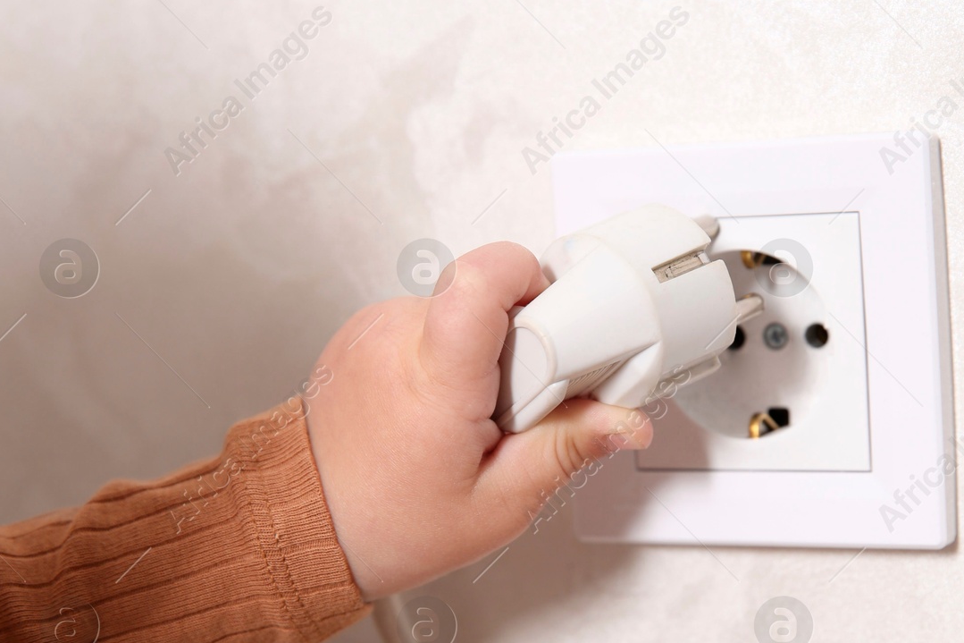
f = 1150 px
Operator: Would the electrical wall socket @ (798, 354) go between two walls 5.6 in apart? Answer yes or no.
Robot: yes
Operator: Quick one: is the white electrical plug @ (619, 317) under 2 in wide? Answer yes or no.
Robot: yes
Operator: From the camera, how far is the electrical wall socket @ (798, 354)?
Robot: 9.6 in
